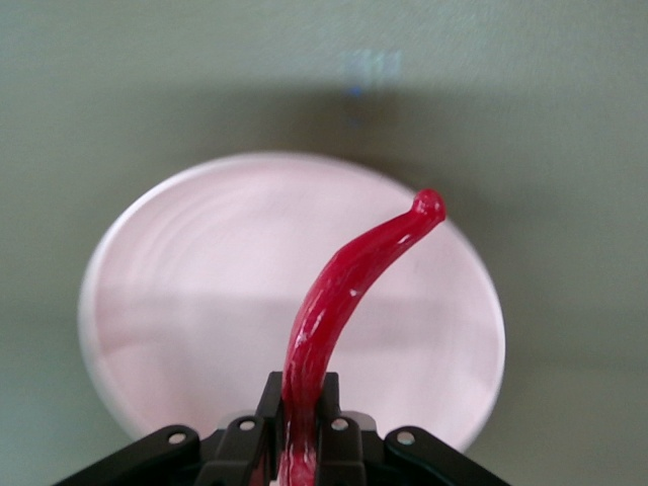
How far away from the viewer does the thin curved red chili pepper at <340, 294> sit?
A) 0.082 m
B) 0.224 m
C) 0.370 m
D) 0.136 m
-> D)
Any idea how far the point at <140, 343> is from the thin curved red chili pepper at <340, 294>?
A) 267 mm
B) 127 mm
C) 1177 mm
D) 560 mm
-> B)
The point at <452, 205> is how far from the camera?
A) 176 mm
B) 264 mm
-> A)
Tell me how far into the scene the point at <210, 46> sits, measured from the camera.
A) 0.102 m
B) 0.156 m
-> B)
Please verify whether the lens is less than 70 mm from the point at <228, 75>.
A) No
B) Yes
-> A)
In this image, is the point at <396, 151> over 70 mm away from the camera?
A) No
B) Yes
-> B)
